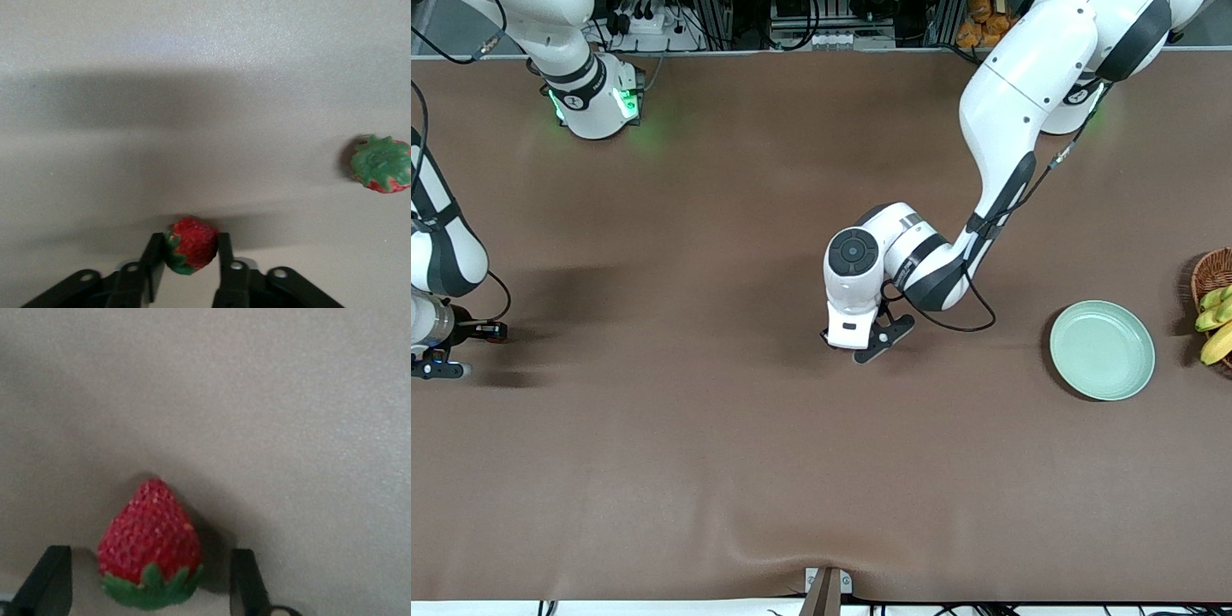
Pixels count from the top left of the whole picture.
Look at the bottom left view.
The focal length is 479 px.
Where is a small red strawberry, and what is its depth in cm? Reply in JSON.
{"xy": [149, 545], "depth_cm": 13.0}
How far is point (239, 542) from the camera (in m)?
0.151
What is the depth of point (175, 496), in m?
0.146
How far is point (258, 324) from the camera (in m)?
0.144
